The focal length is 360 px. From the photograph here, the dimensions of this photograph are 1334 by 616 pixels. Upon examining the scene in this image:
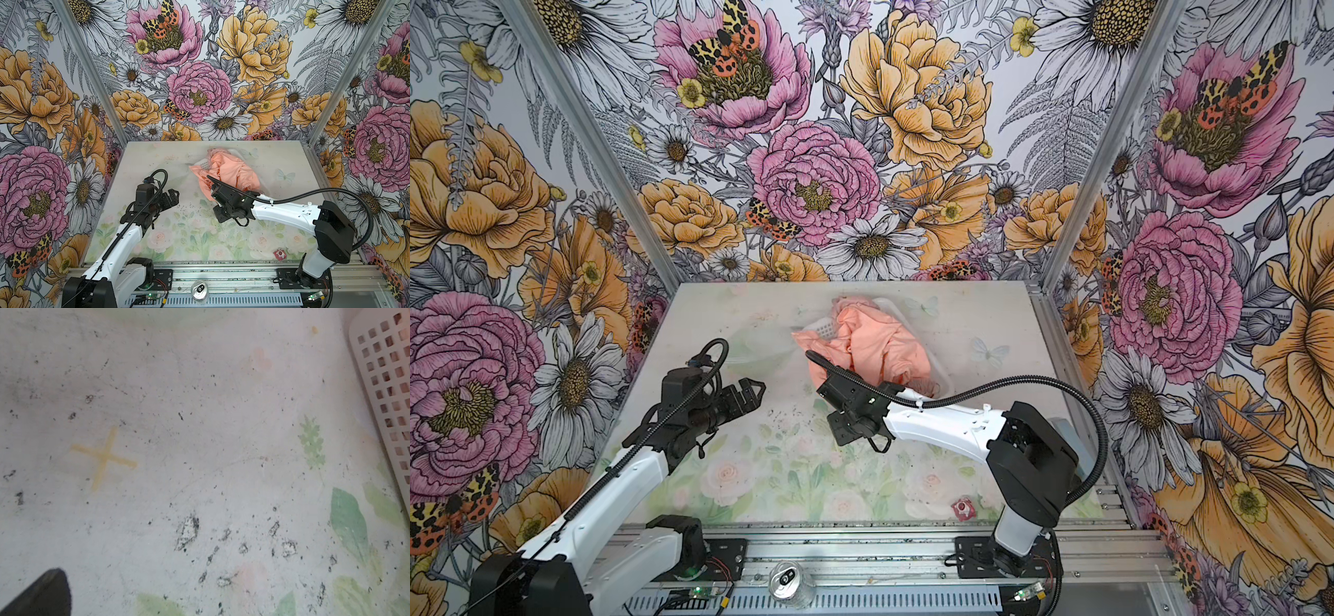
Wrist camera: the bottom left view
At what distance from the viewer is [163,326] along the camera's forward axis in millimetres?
211

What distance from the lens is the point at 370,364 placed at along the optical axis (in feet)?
0.858

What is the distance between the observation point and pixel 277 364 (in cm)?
24.3

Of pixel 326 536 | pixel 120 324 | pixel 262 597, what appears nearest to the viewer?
pixel 120 324

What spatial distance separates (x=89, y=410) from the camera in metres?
0.193

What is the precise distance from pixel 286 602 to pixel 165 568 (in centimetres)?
8.0

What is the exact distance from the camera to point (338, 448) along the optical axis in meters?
0.260

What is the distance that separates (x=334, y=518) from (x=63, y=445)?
0.179 metres

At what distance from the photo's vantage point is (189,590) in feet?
0.687

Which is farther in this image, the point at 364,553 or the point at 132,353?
the point at 364,553

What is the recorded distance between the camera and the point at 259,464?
23.2 centimetres

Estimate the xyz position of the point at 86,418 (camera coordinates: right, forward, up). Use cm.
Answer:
(-6.1, 19.2, 2.3)

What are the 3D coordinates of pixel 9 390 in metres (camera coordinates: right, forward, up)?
(-0.093, 0.180, 0.033)

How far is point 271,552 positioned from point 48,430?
14.2 cm

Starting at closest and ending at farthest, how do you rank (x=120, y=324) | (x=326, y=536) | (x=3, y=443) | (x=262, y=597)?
(x=3, y=443) < (x=120, y=324) < (x=262, y=597) < (x=326, y=536)

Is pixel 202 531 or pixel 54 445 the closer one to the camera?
pixel 54 445

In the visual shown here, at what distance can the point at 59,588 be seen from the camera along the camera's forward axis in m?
0.100

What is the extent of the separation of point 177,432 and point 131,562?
2.63 inches

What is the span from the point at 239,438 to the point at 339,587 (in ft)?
0.383

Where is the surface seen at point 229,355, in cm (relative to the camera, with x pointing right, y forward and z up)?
(1.7, 22.9, 6.7)

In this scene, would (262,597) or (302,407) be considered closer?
(262,597)

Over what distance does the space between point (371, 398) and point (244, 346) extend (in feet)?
0.387

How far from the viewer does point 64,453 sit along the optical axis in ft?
0.616
